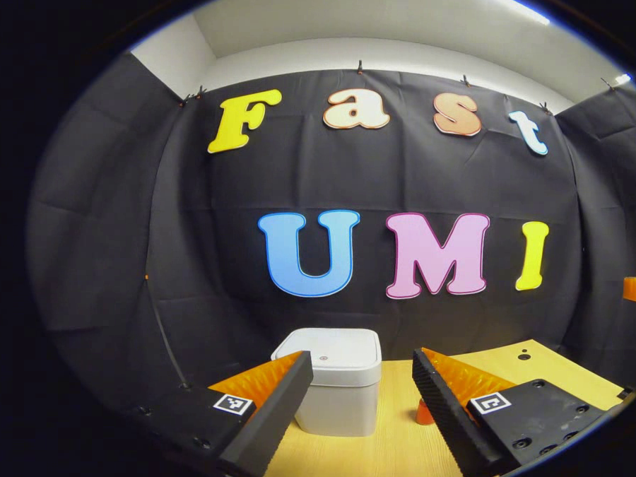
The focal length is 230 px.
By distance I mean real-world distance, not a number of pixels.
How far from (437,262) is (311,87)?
912mm

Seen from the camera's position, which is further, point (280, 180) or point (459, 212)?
point (280, 180)

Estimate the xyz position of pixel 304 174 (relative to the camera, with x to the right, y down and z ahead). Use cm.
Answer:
(-5.2, -24.0, 73.2)

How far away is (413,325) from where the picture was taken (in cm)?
68.5

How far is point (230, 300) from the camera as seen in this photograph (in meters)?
0.80

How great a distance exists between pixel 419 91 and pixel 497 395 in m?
1.01

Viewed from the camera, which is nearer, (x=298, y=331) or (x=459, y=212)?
(x=298, y=331)

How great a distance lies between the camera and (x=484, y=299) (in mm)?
617

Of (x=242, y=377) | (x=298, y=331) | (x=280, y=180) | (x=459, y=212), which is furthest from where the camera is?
(x=280, y=180)

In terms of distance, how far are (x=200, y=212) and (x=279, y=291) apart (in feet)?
1.48

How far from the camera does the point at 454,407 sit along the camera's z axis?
0.179 ft

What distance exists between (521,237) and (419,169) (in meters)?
0.48

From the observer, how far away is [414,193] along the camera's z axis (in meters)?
0.66

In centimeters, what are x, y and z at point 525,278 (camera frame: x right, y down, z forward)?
(76.5, 16.7, 57.0)

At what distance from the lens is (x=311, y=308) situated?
744 millimetres

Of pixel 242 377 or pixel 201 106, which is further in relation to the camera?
pixel 201 106

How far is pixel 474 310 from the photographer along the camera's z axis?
0.63 meters

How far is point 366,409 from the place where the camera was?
0.34m

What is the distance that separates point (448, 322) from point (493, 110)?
40.11 inches

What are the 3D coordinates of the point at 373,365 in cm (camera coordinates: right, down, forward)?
(8.7, 25.6, 33.3)

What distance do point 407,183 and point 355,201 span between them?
181 millimetres

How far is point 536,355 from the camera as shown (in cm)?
43.9

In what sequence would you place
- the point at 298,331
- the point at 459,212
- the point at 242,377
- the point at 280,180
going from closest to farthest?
the point at 242,377 < the point at 298,331 < the point at 459,212 < the point at 280,180
